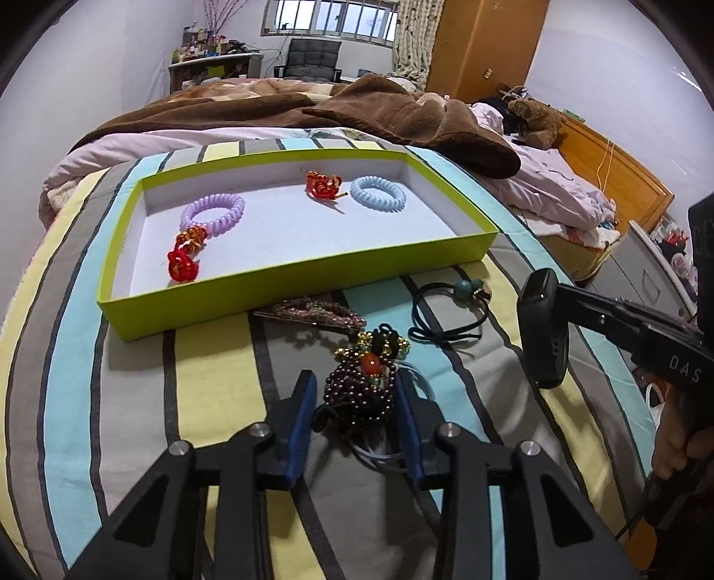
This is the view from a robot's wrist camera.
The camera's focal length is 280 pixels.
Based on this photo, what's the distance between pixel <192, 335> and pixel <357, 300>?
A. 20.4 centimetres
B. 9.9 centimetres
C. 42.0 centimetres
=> B
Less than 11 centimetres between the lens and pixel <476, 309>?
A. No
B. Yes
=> A
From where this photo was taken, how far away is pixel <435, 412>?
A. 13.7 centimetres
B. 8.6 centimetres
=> B
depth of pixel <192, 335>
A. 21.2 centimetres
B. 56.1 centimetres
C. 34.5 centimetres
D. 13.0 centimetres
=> D
